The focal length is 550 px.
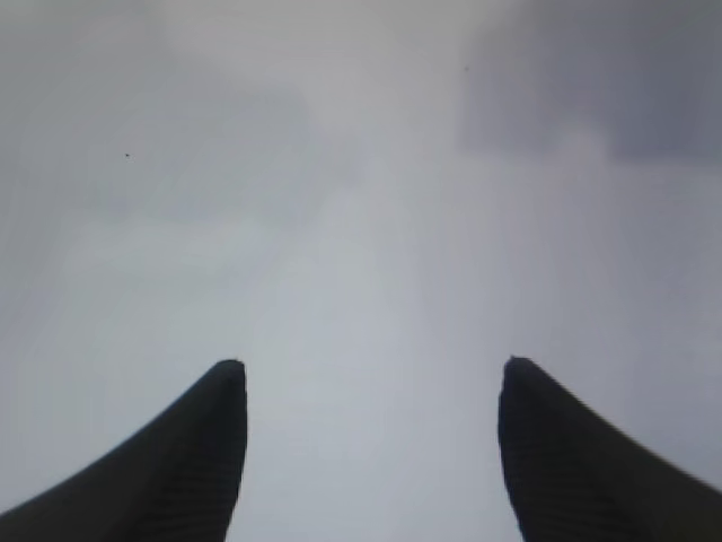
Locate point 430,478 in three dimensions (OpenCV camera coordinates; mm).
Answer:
(33, 110, 272)

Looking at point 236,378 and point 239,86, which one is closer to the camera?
point 236,378

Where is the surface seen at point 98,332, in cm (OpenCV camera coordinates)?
(-13.6, 4.1, 28.9)

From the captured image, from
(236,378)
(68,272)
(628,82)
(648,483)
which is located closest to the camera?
(648,483)

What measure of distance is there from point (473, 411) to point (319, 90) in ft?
0.540

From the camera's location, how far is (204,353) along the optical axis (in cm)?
28.1

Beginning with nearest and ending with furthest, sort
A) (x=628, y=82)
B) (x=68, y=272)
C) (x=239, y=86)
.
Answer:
1. (x=628, y=82)
2. (x=239, y=86)
3. (x=68, y=272)

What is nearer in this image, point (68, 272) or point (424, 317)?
point (424, 317)

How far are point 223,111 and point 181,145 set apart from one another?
27mm

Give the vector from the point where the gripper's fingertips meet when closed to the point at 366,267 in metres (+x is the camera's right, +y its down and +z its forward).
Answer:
(0.000, -0.025, 0.140)

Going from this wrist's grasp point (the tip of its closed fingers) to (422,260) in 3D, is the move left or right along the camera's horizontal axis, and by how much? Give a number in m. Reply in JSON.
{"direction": "right", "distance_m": 0.026}

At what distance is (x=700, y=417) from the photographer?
246 millimetres

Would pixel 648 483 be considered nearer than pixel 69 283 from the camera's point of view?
Yes

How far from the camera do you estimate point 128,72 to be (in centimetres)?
26.5

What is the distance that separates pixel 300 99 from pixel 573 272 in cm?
14.4

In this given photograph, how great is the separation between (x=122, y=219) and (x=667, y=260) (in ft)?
0.828

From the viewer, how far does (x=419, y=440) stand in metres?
0.270

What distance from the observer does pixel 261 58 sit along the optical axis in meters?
0.253

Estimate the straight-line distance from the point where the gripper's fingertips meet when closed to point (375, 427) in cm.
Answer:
16.1

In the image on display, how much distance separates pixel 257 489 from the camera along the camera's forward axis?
289mm

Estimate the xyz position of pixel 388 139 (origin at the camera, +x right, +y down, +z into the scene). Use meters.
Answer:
(0.012, -0.051, 0.249)

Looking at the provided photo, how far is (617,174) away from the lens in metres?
0.236

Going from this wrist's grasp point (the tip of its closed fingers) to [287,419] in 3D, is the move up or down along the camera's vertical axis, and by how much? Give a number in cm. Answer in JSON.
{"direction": "down", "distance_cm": 5.2}

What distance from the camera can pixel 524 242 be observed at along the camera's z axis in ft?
0.810

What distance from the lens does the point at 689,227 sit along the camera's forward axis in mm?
235

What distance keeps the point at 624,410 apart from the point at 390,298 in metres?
0.115

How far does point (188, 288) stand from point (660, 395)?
22.4cm
